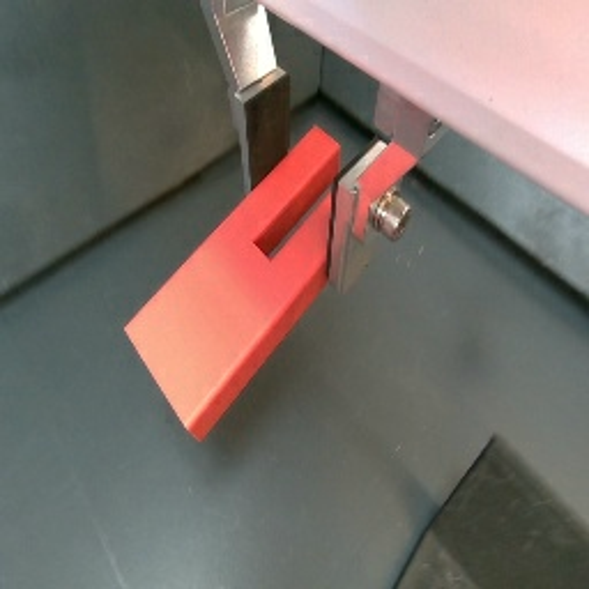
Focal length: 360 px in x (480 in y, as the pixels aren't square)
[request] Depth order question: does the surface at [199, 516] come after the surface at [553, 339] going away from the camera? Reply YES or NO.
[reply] NO
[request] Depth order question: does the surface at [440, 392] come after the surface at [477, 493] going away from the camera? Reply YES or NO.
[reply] YES
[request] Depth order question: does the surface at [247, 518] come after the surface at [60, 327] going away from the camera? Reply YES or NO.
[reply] NO
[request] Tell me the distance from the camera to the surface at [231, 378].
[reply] 12 cm
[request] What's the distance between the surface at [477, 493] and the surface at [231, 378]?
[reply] 10 cm
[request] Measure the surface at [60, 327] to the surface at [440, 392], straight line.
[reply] 20 cm
